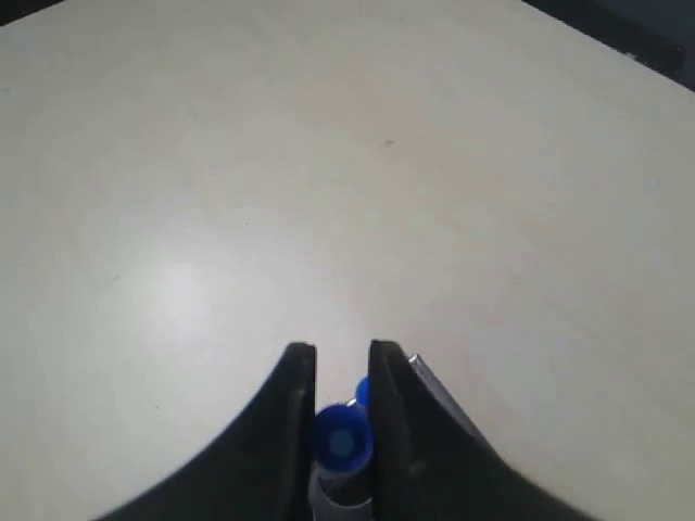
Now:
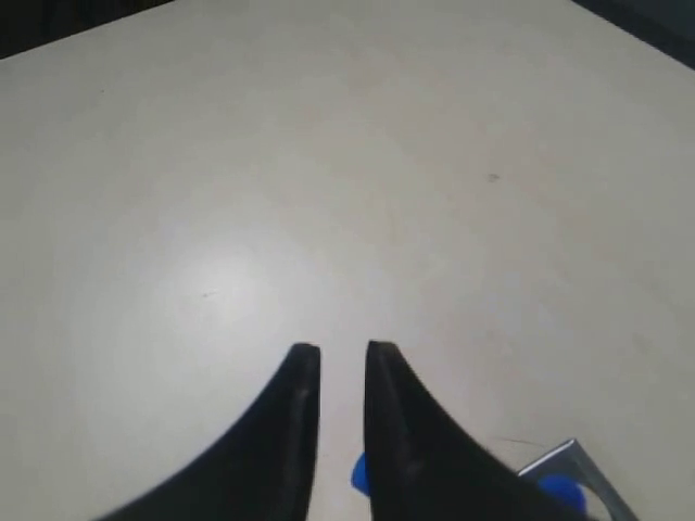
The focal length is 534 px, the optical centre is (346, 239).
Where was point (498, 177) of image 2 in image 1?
[394, 143]
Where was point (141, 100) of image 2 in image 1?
[46, 97]
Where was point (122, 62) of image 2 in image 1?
[26, 61]
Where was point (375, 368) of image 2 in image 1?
on the gripper
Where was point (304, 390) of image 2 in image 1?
on the gripper
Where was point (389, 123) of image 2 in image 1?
[292, 101]
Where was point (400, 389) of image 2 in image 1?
on the gripper
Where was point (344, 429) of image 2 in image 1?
hidden
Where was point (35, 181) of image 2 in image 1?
out of view
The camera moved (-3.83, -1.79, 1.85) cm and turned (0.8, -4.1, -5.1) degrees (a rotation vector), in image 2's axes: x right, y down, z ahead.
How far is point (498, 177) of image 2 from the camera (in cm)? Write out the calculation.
In image 1: (394, 143)
Lens distortion: small
With the camera's turn undone = (394, 143) rotated by (-0.8, 4.1, 5.1) degrees = (441, 156)
Shift in x = 441 − 498 = -57 px
Pixels from centre = 441 − 346 = 95 px
Depth = (focal length × move right − pixels from centre × move ahead) / shift = (534 × (-3.83) − 95 × 1.85) / (-57) = (-2045.22 − 175.75) / (-57) = -2220.97 / (-57) = 39.0 cm
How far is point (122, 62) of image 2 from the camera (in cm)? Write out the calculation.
In image 1: (26, 61)
Lens distortion: small
With the camera's turn undone = (26, 61) rotated by (-0.8, 4.1, 5.1) degrees = (93, 51)
Shift in x = 93 − 122 = -29 px
Pixels from centre = 93 − 346 = -253 px
Depth = (focal length × move right − pixels from centre × move ahead) / shift = (534 × (-3.83) − (-253) × 1.85) / (-29) = (-2045.22 − (-468.05)) / (-29) = -1577.17 / (-29) = 54.4 cm
